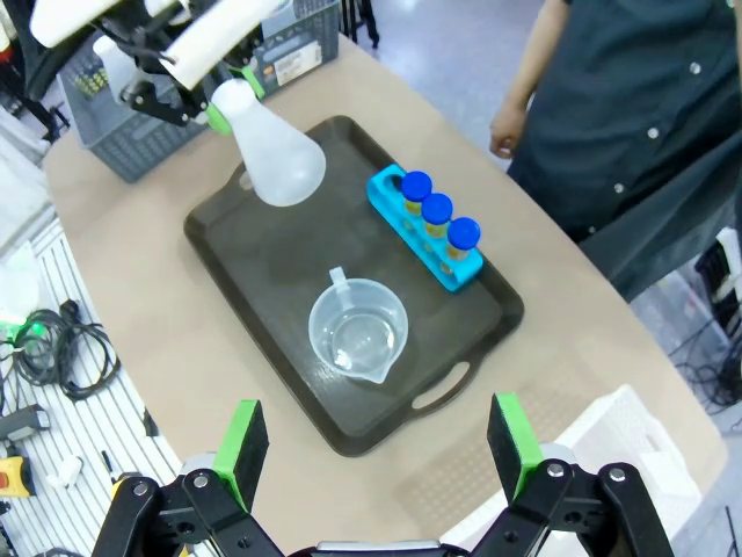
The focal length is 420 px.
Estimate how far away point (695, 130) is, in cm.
36.3
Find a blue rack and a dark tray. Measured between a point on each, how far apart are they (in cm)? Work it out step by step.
Blue rack: pixel (452, 273), depth ≈ 50.3 cm
Dark tray: pixel (269, 255), depth ≈ 54.6 cm
Difference in the image plane ≈ 23.5 cm
Depth difference = 54.6 - 50.3 = 4.3 cm
Total distance = √(difference in the image plane² + depth difference²) = √(23.5² + 4.3²) = 23.9 cm
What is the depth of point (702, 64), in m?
0.30
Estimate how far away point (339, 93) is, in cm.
63.1
